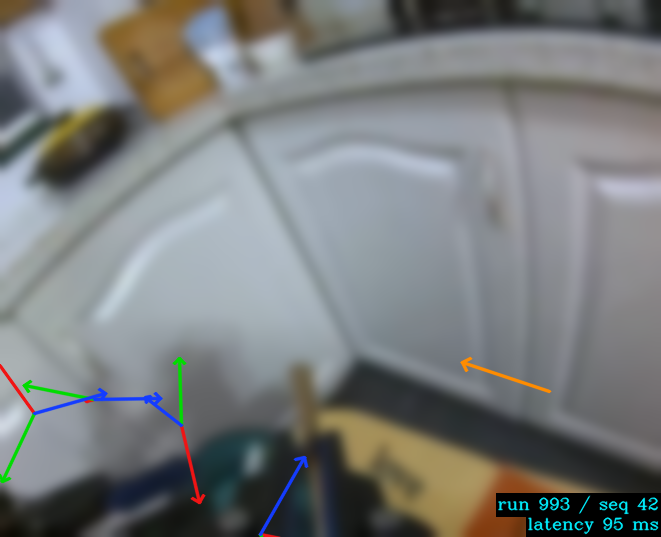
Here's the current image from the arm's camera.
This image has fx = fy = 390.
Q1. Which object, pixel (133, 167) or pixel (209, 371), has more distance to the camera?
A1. pixel (209, 371)

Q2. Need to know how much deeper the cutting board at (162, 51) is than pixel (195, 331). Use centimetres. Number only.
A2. 10.5

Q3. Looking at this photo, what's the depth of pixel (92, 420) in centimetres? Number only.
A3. 50.3

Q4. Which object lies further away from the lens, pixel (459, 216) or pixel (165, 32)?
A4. pixel (165, 32)

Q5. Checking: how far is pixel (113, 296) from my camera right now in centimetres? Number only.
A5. 52.0

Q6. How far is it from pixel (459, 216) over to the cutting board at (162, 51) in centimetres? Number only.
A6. 73.7

